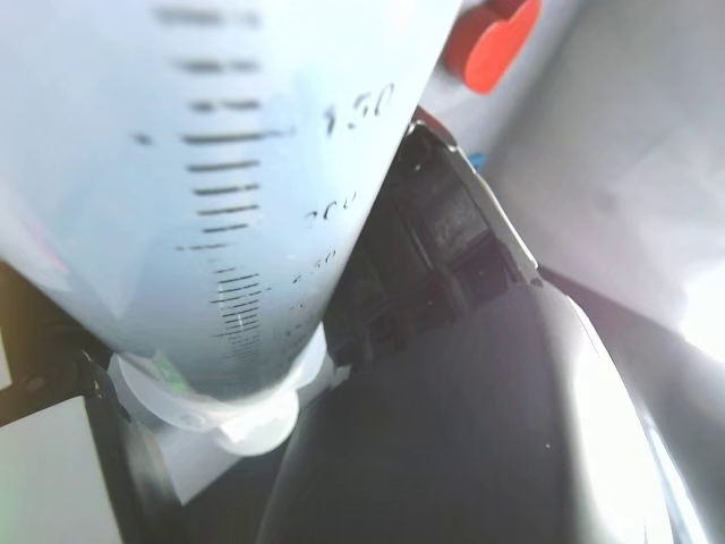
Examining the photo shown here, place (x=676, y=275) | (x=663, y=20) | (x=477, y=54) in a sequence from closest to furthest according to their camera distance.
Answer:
(x=477, y=54), (x=663, y=20), (x=676, y=275)

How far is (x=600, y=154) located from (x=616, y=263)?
0.482 ft

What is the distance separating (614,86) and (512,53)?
186mm

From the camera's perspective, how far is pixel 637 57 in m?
0.31

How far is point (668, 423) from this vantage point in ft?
1.67

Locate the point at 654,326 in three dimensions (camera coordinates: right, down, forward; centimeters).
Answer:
(35.0, 4.9, 48.8)

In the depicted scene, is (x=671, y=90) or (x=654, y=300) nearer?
(x=671, y=90)

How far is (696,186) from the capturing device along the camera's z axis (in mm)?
351

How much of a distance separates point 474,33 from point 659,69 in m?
0.23

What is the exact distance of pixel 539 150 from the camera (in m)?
0.42

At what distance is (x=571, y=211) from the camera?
454 mm

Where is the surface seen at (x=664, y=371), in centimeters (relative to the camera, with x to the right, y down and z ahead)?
(38.0, 11.2, 50.9)

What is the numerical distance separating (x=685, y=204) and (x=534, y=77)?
20.4 centimetres

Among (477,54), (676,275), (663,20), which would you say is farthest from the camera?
(676,275)

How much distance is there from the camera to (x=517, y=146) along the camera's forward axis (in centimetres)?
41.7

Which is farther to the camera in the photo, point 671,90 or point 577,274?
point 577,274

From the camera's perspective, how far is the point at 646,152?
0.36 meters

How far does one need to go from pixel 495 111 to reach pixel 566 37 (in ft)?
0.29

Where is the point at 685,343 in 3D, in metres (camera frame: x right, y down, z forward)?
(0.379, 0.069, 0.470)

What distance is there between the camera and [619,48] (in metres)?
0.31

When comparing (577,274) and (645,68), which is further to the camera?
(577,274)

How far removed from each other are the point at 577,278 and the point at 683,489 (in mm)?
288

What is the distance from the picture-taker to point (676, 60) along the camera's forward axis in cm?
29.8
